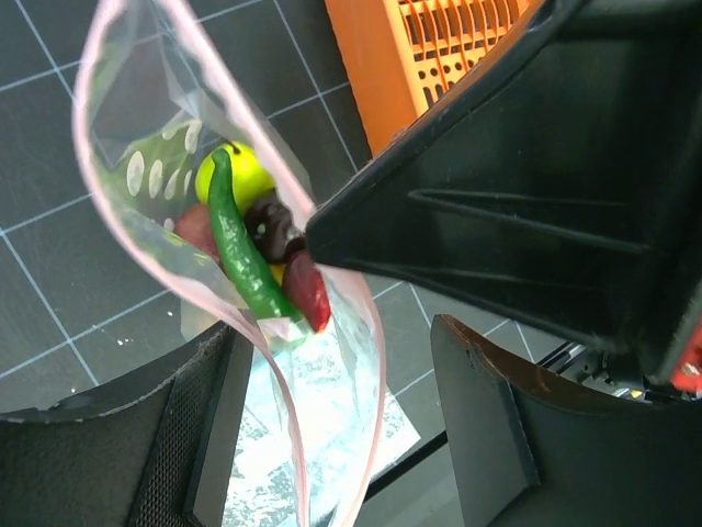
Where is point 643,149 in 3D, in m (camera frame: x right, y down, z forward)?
(0.051, -0.020, 0.074)

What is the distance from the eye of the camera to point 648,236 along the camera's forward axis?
7.3cm

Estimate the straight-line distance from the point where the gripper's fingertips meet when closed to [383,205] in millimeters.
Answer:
57

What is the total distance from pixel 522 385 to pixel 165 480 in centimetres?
6.8

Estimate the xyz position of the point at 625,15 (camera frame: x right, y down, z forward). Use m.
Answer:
(0.042, -0.038, 0.065)

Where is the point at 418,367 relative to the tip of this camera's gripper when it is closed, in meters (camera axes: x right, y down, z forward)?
(0.078, 0.096, 0.336)

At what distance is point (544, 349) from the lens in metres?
0.539

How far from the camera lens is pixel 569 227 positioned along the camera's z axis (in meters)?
0.085

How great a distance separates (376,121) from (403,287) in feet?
0.589

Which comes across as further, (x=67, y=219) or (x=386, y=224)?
(x=67, y=219)

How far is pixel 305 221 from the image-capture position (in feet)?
0.399

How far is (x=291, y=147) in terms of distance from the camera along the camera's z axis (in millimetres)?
437

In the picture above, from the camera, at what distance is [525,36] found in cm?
7.2

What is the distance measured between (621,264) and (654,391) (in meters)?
0.530

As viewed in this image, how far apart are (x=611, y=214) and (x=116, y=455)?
0.307 ft

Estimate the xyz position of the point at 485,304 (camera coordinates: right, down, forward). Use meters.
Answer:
(0.031, 0.009, 0.100)

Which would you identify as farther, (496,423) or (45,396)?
(45,396)

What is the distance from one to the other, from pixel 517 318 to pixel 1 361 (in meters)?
0.438

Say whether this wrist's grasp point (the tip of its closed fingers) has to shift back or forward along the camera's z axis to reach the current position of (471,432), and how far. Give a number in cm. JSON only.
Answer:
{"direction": "back", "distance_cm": 4.5}

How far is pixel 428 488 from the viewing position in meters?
0.490

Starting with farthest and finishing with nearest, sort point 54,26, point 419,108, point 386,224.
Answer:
point 54,26 → point 419,108 → point 386,224

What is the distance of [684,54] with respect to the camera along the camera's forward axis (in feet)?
0.211

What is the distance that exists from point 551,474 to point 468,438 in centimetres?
4.3

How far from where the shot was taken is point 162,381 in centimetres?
8.6

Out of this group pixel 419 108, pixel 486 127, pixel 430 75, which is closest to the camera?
pixel 486 127

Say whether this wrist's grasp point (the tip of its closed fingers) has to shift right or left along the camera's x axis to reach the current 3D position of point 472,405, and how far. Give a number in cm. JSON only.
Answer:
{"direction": "right", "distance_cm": 3.2}
